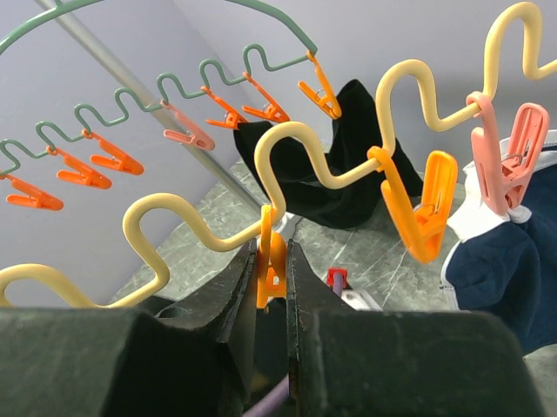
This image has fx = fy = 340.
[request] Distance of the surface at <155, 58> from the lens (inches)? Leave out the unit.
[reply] 29.2
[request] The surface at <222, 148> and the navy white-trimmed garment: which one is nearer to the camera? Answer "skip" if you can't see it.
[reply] navy white-trimmed garment
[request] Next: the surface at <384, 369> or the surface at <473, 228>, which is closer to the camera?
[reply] surface at <384, 369>
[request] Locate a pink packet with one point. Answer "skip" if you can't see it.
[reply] skip
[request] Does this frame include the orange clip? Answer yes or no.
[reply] yes
